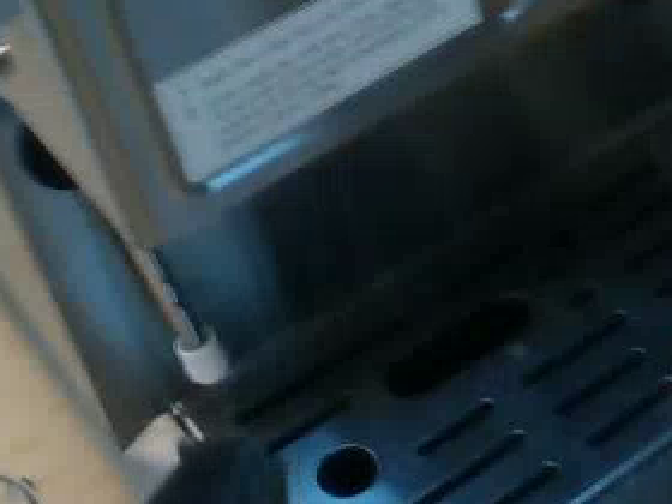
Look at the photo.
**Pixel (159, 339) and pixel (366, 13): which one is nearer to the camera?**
Pixel (366, 13).

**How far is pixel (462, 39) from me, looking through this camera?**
29.4 cm.

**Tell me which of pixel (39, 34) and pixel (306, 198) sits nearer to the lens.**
Pixel (39, 34).

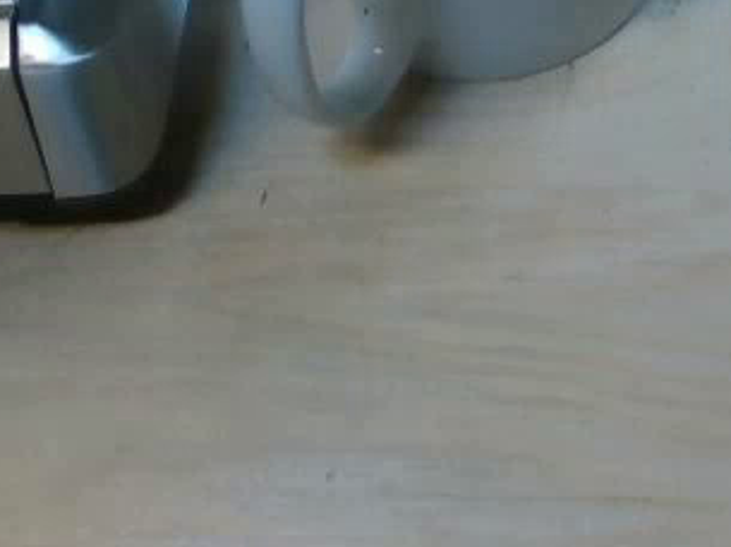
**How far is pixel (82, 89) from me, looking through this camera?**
33.6 cm.

